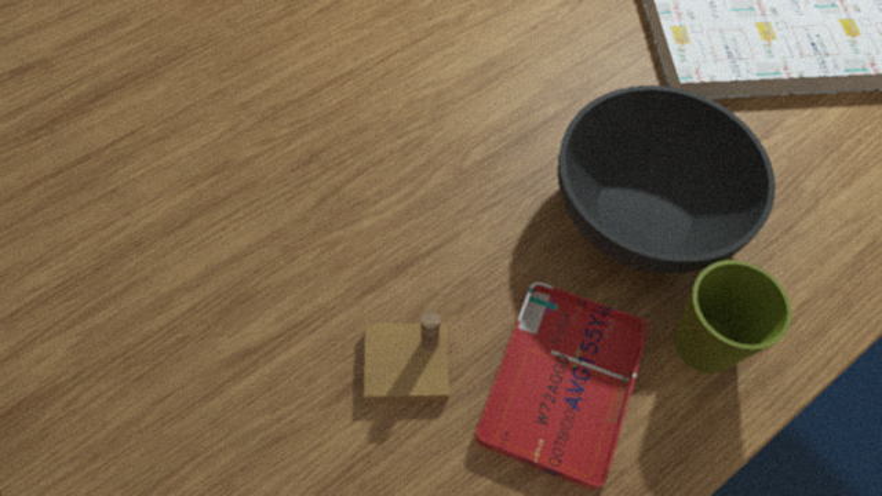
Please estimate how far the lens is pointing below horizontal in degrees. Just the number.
61
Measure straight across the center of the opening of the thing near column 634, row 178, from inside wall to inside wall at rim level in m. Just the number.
0.159
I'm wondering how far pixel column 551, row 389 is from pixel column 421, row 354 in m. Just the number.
0.102
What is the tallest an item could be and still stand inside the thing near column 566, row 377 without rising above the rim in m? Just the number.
0.013
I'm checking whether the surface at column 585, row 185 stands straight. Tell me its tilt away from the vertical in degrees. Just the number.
49
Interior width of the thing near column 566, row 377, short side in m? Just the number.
0.092
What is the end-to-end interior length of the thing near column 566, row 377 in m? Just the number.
0.132
